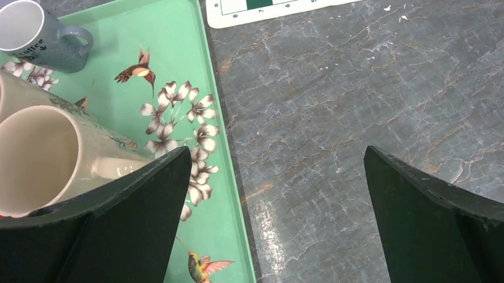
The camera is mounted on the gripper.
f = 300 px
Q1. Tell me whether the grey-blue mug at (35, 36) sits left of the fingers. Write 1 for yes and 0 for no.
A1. 1

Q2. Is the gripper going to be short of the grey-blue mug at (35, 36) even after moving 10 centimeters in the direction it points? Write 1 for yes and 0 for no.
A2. 1

